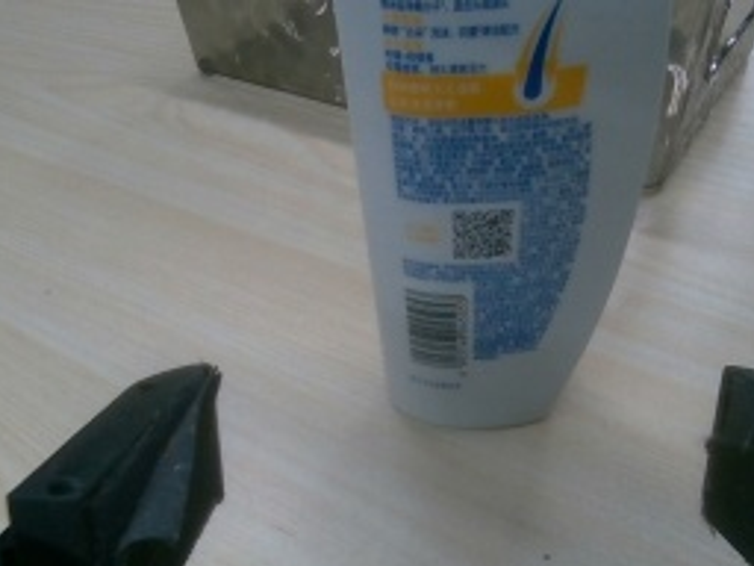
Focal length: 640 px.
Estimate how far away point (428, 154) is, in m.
0.118
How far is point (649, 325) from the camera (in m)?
0.207
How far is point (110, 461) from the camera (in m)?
0.069
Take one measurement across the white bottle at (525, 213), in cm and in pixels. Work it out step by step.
Physical size ≈ 5.5 cm
Opposite edges: (366, 213), (631, 213)
Apparent size = 631 − 366 = 265 px
